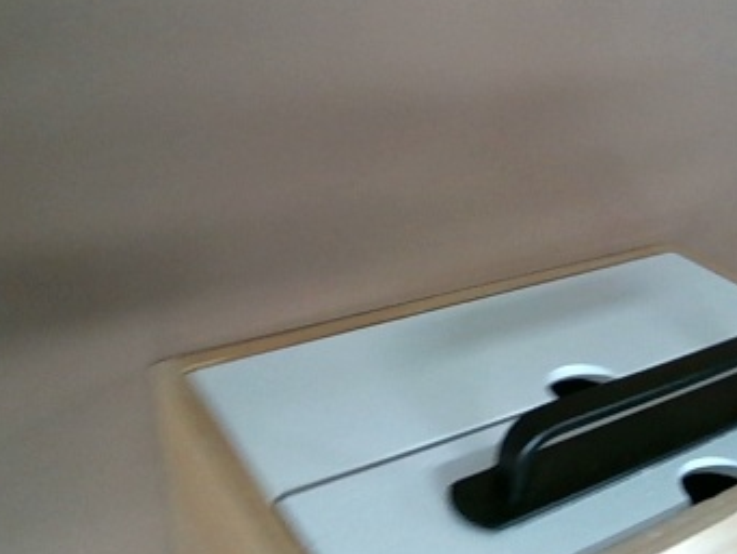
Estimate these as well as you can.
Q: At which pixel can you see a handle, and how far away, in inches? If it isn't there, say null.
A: (642,425), 13.2 in
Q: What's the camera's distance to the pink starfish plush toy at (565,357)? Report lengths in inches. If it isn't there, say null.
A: null
